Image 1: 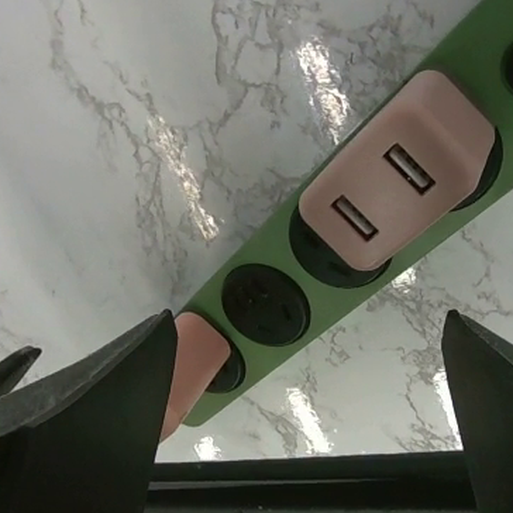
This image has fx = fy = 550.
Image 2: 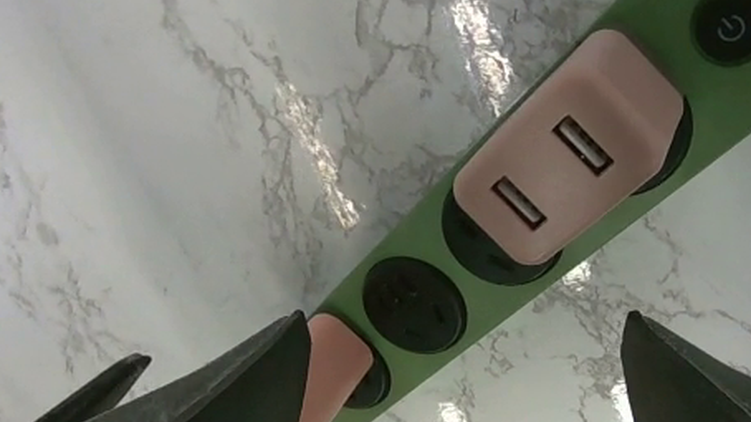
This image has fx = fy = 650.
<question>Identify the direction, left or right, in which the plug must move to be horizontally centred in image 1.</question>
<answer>left</answer>
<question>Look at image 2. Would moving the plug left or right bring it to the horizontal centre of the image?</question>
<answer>left</answer>
